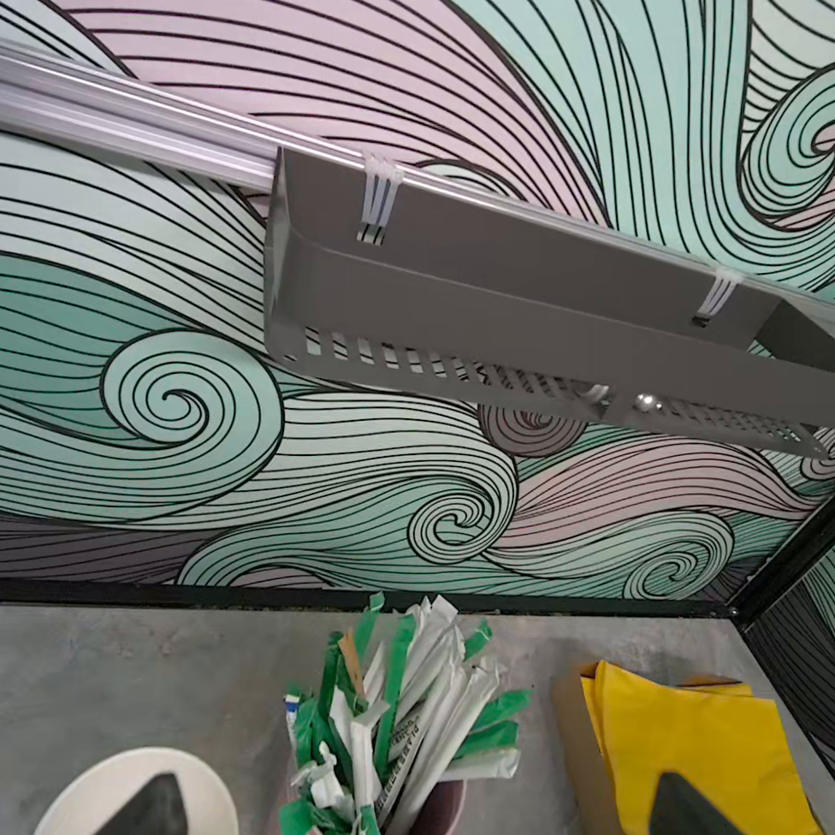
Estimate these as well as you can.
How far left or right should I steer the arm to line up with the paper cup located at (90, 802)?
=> left: 15.6 centimetres
